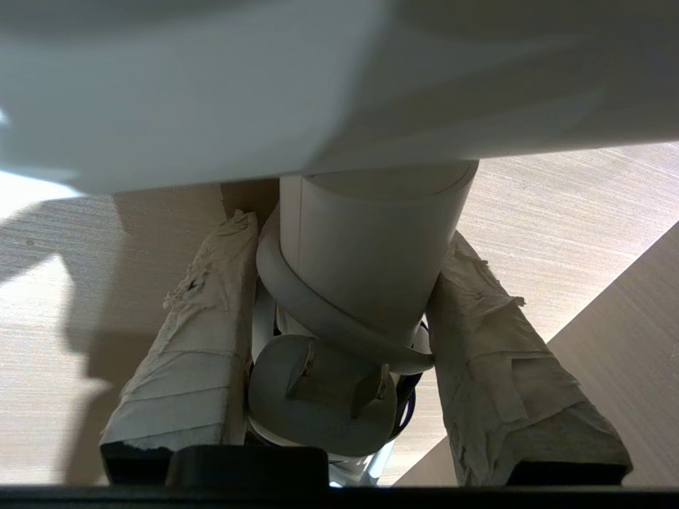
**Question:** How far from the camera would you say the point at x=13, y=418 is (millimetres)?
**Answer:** I'd say 142 millimetres.

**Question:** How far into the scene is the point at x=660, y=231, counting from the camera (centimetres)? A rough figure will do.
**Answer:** Around 17 centimetres.

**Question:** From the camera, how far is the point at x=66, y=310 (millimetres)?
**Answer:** Approximately 121 millimetres.

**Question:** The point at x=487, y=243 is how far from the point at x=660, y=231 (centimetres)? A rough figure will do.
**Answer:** approx 7 centimetres

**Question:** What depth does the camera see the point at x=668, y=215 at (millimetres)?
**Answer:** Close to 168 millimetres.

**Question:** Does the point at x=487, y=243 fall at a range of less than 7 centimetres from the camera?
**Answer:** No

